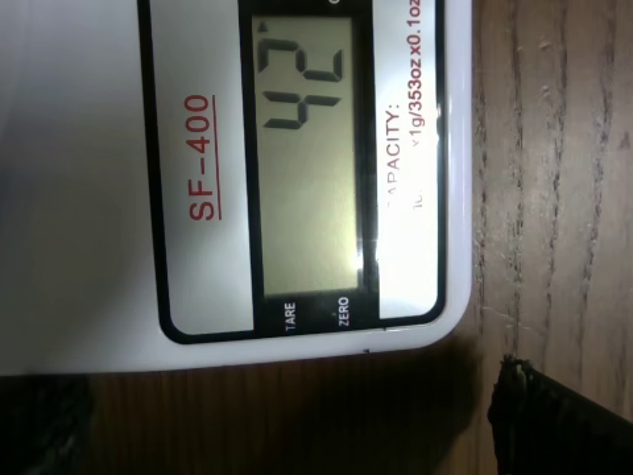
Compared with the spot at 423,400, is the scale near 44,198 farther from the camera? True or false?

false

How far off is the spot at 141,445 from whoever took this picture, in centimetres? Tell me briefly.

Relative to the camera, the spot at 141,445 sits at a depth of 10.4 centimetres.

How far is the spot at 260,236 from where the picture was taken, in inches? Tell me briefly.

Relative to the camera, the spot at 260,236 sits at a depth of 3.3 inches.

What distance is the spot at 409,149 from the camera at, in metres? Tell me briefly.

Relative to the camera, the spot at 409,149 sits at a depth of 0.089 metres.

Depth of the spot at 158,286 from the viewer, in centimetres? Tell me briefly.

The depth of the spot at 158,286 is 8.1 centimetres.

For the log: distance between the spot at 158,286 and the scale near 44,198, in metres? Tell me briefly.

The 3D distance between the spot at 158,286 and the scale near 44,198 comes to 0.027 metres.

